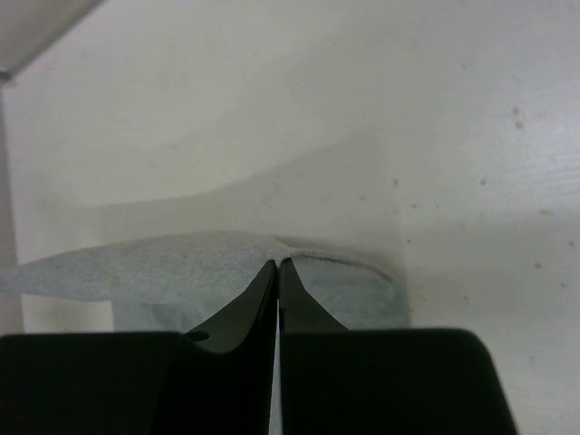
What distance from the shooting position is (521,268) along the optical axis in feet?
0.64

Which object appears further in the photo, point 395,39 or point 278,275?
point 395,39

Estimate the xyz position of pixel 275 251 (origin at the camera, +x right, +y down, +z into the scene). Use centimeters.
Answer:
(-1.3, 2.5, 28.7)

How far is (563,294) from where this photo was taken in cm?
18.6

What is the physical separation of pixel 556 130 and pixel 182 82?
0.30 m

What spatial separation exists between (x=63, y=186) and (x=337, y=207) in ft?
1.40

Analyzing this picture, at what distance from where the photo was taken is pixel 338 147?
0.25m

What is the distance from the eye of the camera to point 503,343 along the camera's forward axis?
204mm

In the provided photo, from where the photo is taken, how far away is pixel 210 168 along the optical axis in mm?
328

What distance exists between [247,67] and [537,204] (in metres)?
0.23

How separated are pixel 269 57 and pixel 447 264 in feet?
0.67

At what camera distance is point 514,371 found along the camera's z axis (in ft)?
0.66

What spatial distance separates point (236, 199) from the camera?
31.2 centimetres

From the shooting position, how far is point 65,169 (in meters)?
0.49

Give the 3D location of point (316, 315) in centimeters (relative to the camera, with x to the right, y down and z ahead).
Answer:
(0.6, 2.3, 8.7)

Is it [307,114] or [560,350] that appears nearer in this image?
[560,350]

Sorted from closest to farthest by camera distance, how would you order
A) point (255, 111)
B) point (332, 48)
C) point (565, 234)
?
1. point (565, 234)
2. point (332, 48)
3. point (255, 111)

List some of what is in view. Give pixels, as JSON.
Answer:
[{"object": "fabric", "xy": [163, 272]}]
